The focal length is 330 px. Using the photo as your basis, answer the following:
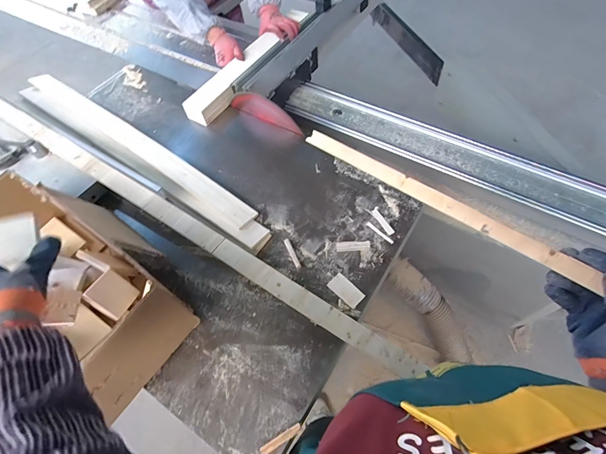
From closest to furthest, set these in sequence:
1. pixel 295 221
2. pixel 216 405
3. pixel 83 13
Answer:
pixel 216 405 < pixel 295 221 < pixel 83 13

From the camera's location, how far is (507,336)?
1.301 metres

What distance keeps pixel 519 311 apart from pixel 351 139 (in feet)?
2.731

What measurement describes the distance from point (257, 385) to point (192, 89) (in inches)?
34.32

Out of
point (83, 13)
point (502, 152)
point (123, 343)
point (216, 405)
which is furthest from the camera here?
point (83, 13)

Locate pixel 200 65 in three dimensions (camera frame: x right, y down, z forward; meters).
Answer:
(-0.339, -0.537, 1.118)

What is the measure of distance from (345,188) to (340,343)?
353 mm

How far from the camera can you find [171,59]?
113.8 centimetres

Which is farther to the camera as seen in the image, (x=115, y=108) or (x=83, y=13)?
(x=83, y=13)

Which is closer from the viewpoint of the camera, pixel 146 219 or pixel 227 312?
pixel 227 312

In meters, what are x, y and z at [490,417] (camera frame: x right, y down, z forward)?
(0.128, 0.130, 0.219)

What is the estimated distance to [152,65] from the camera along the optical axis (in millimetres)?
1129

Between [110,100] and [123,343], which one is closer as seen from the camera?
[123,343]

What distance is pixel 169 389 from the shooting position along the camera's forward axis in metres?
0.589

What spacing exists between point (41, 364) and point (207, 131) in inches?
28.31

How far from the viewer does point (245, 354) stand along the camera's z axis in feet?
1.991

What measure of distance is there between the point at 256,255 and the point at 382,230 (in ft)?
0.895

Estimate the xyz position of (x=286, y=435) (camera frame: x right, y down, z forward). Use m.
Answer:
(-0.025, 0.335, 0.532)

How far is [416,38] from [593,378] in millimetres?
1774

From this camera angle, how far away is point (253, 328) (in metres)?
0.629

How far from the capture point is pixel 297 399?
561mm

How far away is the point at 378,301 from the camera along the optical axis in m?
1.424

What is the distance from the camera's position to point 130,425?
3.955 feet
